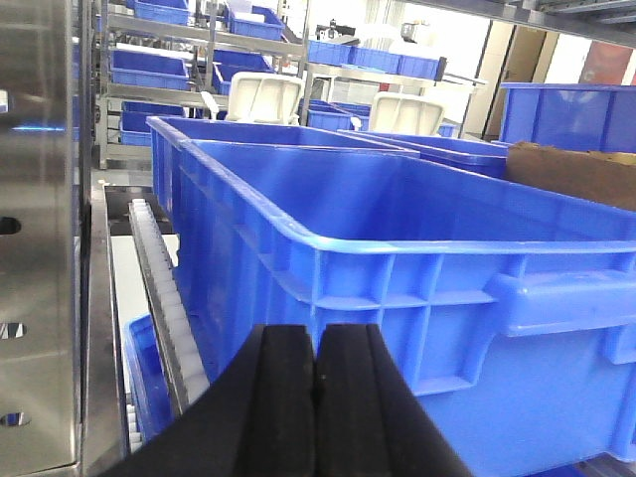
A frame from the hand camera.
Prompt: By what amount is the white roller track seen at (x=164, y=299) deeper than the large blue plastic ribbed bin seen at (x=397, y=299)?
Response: Close to 29.2 centimetres.

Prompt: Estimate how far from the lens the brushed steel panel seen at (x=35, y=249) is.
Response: Estimated at 19.2 centimetres.

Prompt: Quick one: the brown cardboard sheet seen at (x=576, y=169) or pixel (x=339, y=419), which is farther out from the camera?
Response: The brown cardboard sheet seen at (x=576, y=169) is further away.

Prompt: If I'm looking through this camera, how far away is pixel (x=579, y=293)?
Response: Looks like 25.1 centimetres.

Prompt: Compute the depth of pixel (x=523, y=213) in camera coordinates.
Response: I'd estimate 48.3 centimetres.

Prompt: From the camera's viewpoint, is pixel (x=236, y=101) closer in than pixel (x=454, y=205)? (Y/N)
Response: N

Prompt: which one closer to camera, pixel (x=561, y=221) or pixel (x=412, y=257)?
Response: I'd say pixel (x=412, y=257).

